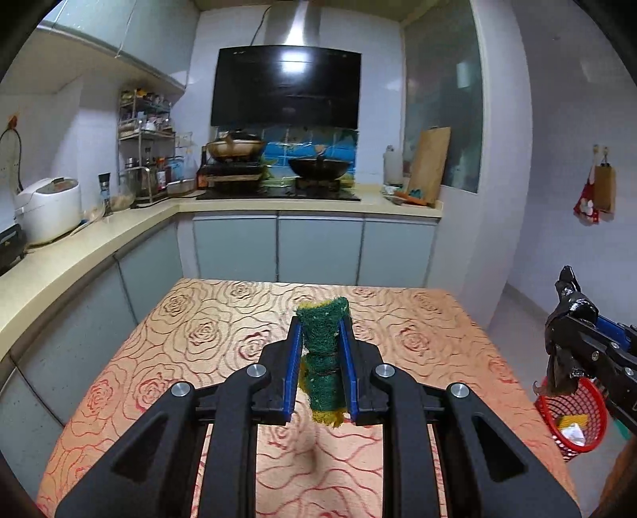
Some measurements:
Prompt: Straight-line distance, the point at (419, 137) to the point at (106, 264)? Report lengths in mm. Leave out the unit.
Response: 1526

Prompt: Straight-line distance, the point at (436, 127) to the point at (391, 236)? Report lengths in mm. Leave out the unit.
Response: 644

Prompt: Straight-line distance, the point at (257, 374) to the point at (489, 255)? Report lengths in mm. Leave out the unit.
Response: 1079

Prompt: Work out how far the point at (436, 127) is from the camera's viewpoint. Report lengths in mm. Leave out the unit.
Response: 1011

